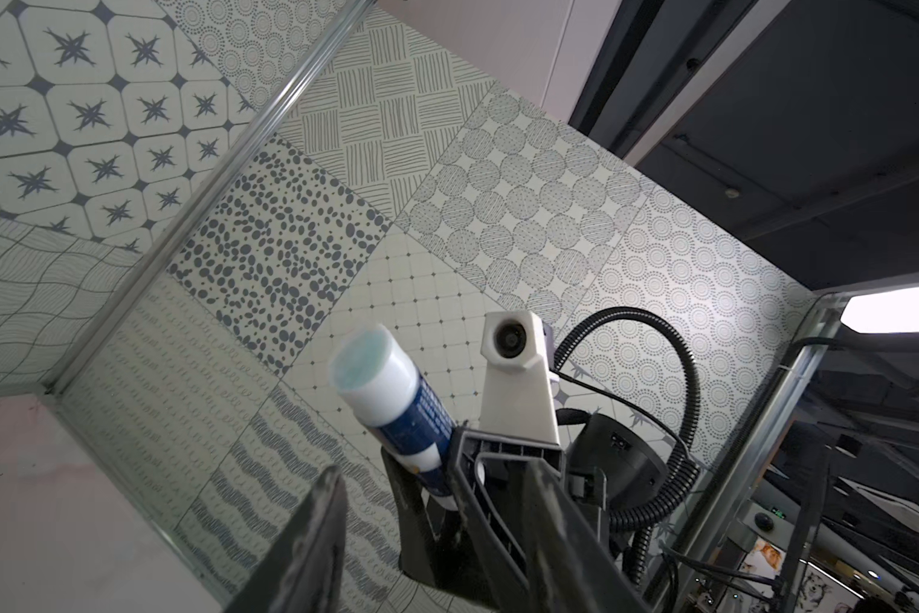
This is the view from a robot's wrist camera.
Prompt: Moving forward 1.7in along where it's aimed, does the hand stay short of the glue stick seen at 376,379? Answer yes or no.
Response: No

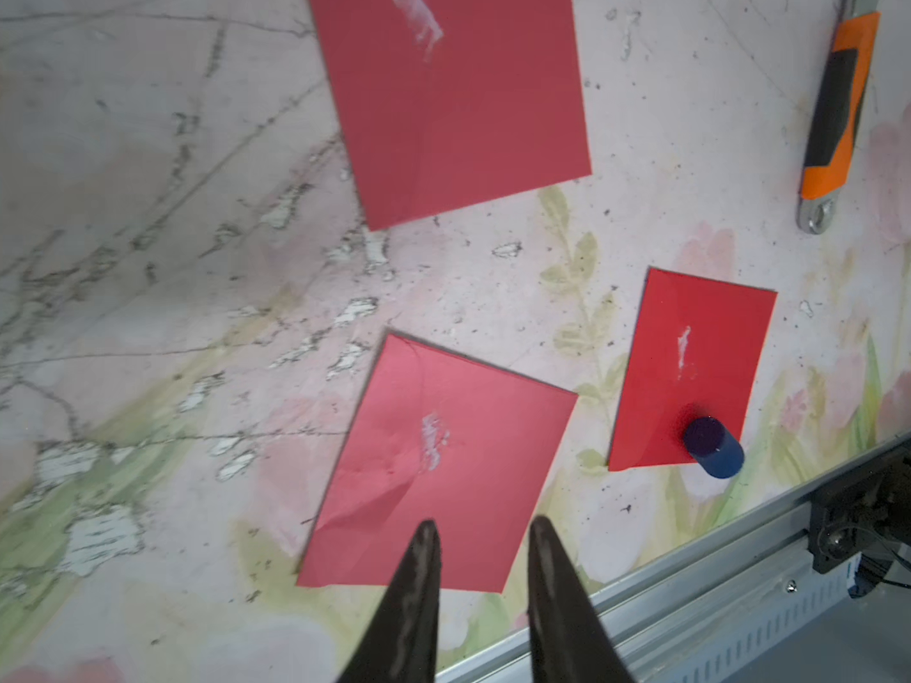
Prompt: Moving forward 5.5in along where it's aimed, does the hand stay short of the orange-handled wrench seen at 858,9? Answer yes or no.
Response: Yes

